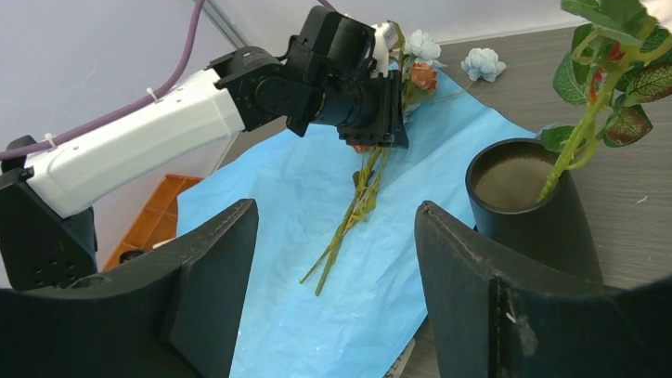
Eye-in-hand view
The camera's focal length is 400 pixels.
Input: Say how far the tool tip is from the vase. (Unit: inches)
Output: 7.7 inches
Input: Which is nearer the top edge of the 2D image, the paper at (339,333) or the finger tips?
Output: the finger tips
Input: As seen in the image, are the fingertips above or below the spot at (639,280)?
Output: above
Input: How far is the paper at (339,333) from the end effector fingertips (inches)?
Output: 16.6 inches
